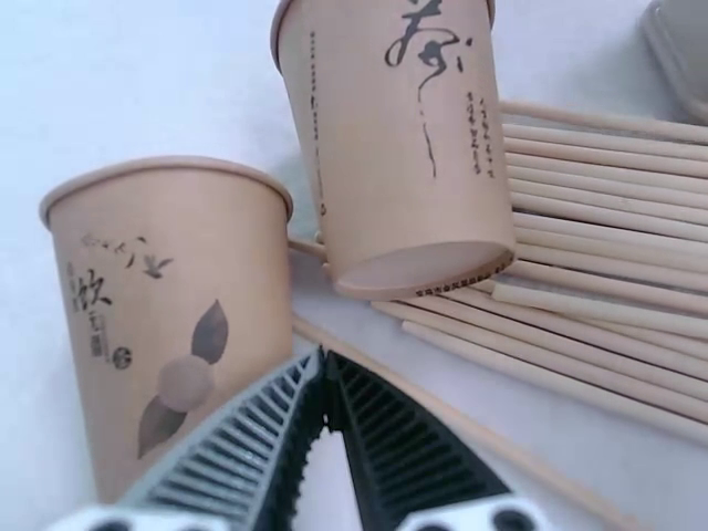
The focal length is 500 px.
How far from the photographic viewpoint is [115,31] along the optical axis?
215 mm

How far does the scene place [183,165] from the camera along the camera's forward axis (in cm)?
13.0

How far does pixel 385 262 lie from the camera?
124 mm

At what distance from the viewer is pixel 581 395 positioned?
0.15 meters

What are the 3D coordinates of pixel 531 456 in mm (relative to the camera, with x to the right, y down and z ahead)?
(55, 57, 146)

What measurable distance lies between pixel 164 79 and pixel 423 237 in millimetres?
143

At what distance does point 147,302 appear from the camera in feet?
0.42

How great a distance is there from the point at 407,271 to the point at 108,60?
16.3cm

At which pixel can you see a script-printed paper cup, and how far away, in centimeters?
(409, 144), 11.8 centimeters

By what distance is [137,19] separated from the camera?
0.705 feet

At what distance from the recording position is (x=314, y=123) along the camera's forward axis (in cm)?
13.2

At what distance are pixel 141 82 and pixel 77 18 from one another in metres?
0.05

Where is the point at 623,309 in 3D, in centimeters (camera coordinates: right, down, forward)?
(8.4, 1.5, 15.1)

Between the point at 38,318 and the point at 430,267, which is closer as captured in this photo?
the point at 430,267

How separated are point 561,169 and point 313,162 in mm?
89

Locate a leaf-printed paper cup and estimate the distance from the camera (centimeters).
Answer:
(167, 321), 12.7 centimeters

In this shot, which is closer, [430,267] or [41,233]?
[430,267]

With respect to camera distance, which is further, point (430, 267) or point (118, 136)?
point (118, 136)

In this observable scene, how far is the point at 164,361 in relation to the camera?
12.5cm
